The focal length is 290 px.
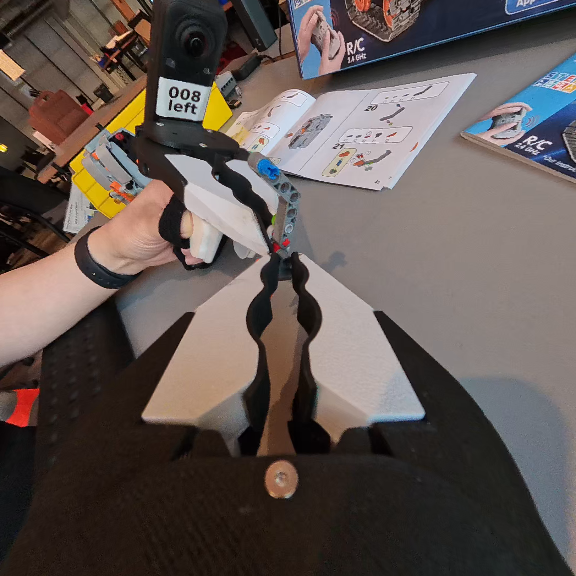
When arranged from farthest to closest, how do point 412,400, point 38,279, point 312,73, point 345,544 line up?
1. point 312,73
2. point 38,279
3. point 412,400
4. point 345,544

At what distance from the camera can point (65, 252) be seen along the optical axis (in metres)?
0.30

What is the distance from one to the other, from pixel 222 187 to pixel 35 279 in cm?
26.2

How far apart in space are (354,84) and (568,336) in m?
0.33

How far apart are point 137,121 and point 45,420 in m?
0.57

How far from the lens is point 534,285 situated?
12.8 cm

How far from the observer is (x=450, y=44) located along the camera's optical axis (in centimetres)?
26.0

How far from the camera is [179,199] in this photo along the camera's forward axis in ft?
0.57

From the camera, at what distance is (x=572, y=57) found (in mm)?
173

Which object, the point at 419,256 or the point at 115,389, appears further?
the point at 419,256

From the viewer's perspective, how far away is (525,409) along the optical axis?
0.11m

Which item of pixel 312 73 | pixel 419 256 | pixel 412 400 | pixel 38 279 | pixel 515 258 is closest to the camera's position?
pixel 412 400

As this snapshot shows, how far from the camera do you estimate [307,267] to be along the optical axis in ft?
0.39

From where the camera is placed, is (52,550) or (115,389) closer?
(52,550)

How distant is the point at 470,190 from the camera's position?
6.68 inches

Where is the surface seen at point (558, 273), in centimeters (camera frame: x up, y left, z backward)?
(0.7, -11.8, -12.6)

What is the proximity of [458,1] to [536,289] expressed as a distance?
232 mm

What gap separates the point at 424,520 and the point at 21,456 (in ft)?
1.32

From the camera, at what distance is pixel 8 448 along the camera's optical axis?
294mm

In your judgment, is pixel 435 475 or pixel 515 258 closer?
pixel 435 475

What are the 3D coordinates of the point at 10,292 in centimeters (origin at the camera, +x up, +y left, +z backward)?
(-0.4, 29.3, -29.9)

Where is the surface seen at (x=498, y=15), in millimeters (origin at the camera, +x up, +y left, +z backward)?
(195, -150, -199)

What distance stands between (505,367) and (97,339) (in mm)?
319
